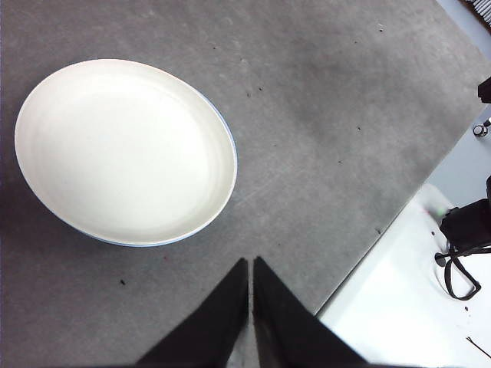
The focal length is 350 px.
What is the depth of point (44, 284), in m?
0.291
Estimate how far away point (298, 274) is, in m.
0.391
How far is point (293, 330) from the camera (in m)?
0.077
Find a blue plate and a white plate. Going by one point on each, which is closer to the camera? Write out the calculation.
Blue plate: pixel (227, 134), depth ≈ 39.5 cm
White plate: pixel (123, 149), depth ≈ 35.8 cm
Comparison: 35.8 < 39.5
Answer: white plate
